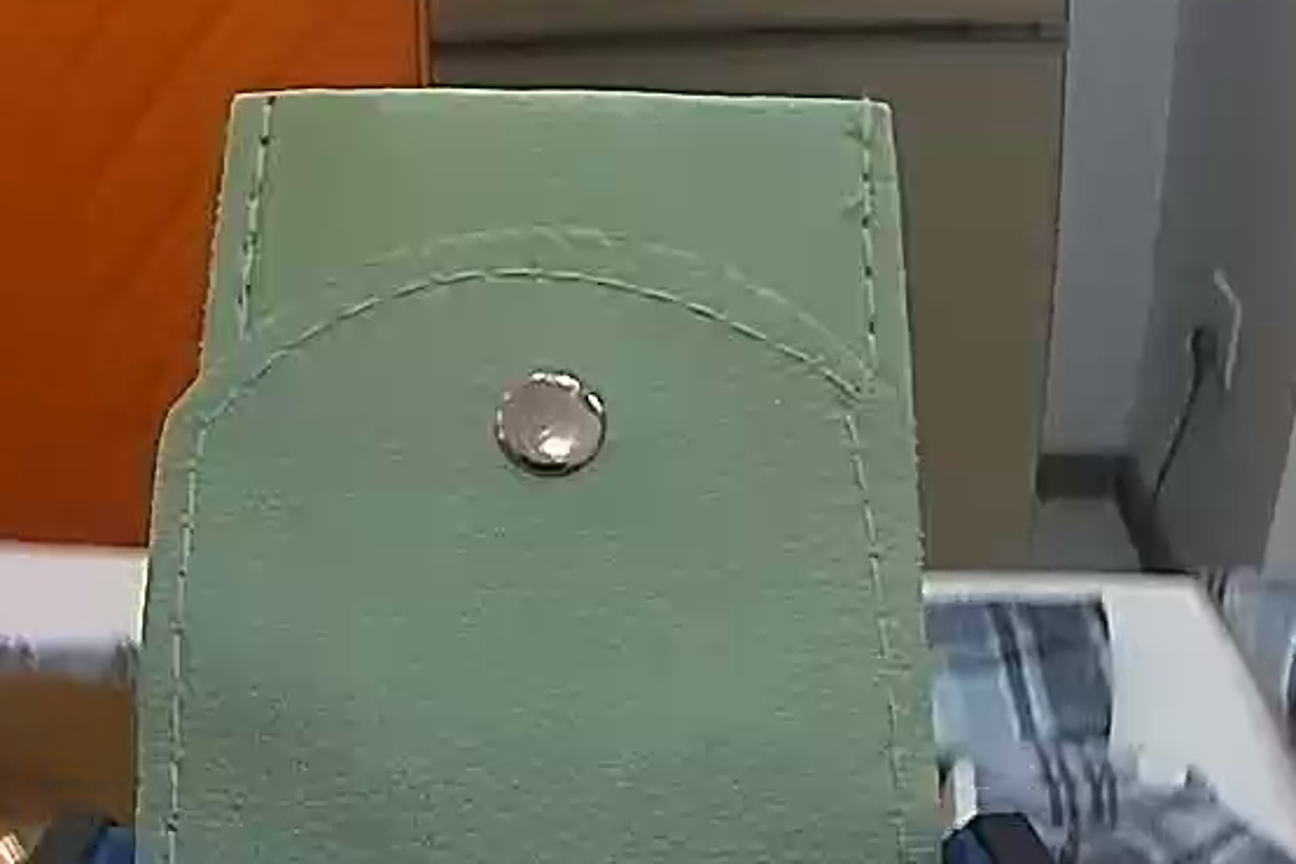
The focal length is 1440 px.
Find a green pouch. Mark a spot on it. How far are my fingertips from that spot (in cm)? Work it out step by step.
Where the fingertips would meet: at (553, 854), depth ≈ 12.9 cm
Green pouch: at (510, 764), depth ≈ 12.0 cm
Forward = object depth - fingertip depth = 12.0 - 12.9 = -0.9 cm
Right of the fingertips ≈ -0.4 cm
Down from the fingertips ≈ -1.1 cm
Distance = sqrt(forward^2 + right^2 + down^2) = sqrt((-0.9)^2 + (-0.4)^2 + (-1.1)^2) = 1.5 cm
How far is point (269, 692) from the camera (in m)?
0.122
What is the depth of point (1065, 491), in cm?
165.3
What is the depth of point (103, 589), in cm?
41.0
